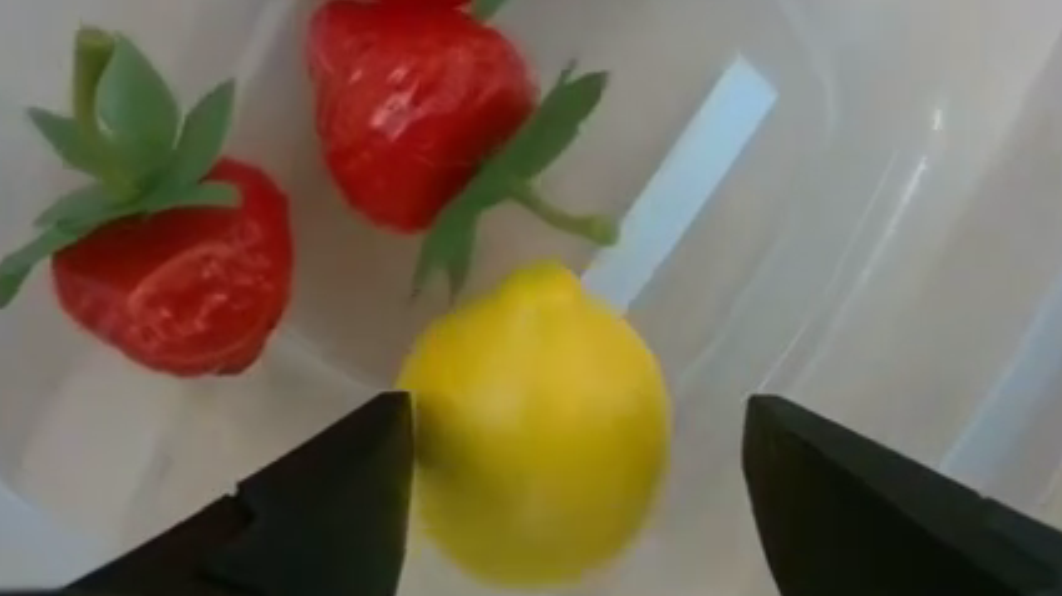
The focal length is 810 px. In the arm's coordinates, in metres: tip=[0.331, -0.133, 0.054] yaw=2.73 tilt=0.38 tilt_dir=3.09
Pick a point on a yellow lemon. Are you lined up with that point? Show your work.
Yellow lemon: at (534, 425)
Going straight down, the gripper lands at: (583, 428)
Error right in the image ≈ -0.007 m
Error up in the image ≈ 0.001 m
Image right, in the arm's axes = (cos(yaw), sin(yaw)) = (cos(2.73), sin(2.73)) = (-0.916, 0.400)
Image up, in the arm's axes = (-sin(yaw), cos(yaw)) = (-0.400, -0.916)
Move = error right × image right + error up × image up = -0.007 × (-0.916, 0.400) + 0.001 × (-0.400, -0.916) = (0.006, -0.004) m
Target = tip + move = (0.331, -0.133) + (0.006, -0.004) = (0.337, -0.137) m
Length of the move = √(0.006² + (-0.004)²) = 0.007 m
Lined up (within 0.02 m)? 0.007 < 0.02, so yes
